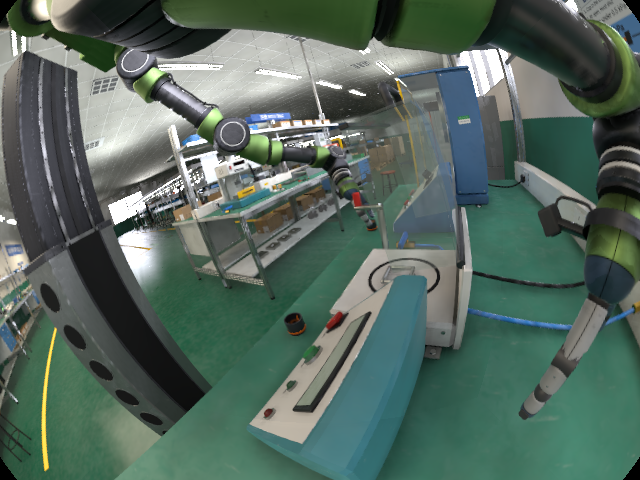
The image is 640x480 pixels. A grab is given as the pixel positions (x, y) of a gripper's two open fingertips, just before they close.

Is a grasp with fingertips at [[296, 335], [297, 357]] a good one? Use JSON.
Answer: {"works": false, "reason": "finger_hits_object"}

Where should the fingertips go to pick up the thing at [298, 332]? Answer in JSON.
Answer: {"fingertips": [[282, 336], [312, 322]]}

